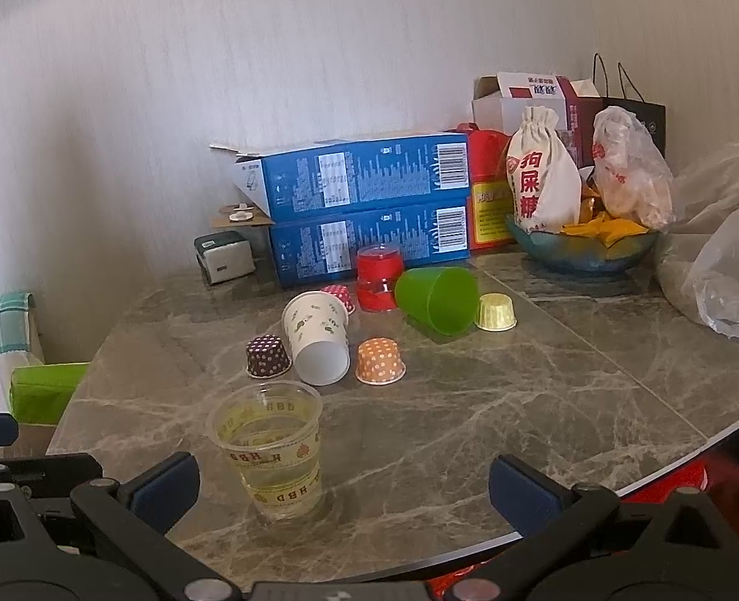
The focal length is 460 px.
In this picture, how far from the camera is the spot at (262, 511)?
Approximately 28.5 cm.
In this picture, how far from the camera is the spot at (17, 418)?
Approximately 48.4 cm.
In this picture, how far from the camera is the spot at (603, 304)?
Approximately 52.8 cm.
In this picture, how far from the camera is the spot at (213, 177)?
Approximately 85.4 cm.
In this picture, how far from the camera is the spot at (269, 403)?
Approximately 30.6 cm.
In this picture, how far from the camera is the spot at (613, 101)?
Approximately 83.5 cm.
